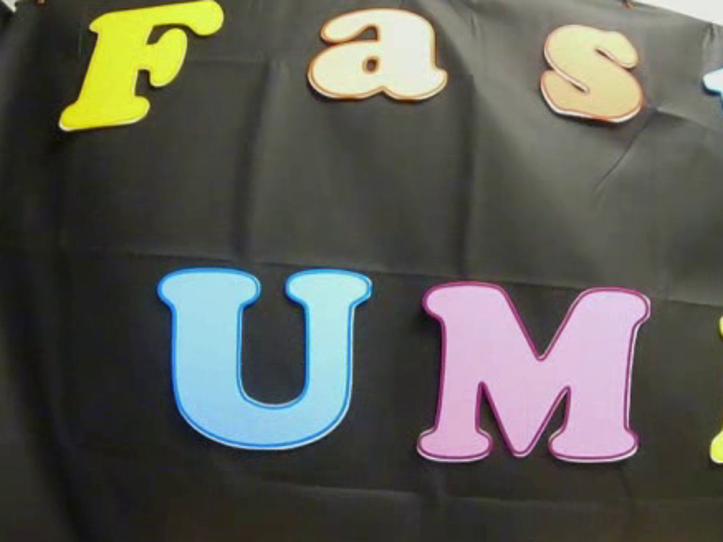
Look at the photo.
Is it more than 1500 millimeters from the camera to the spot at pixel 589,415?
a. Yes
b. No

b.

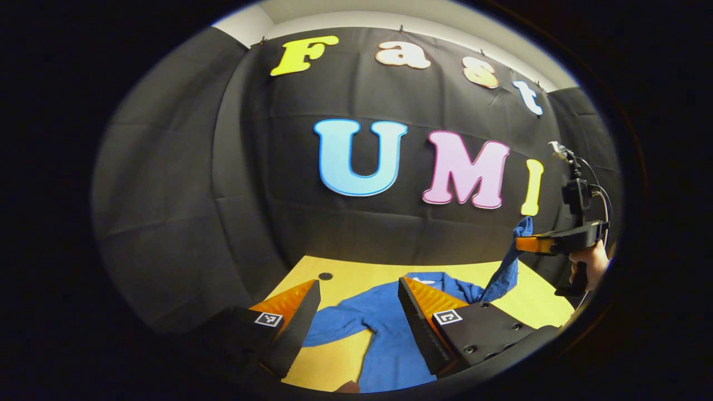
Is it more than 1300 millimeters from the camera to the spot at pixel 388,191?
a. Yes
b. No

b.

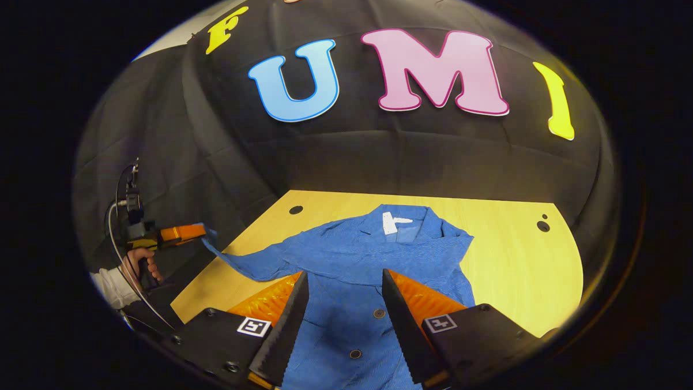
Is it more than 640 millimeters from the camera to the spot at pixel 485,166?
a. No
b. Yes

a.

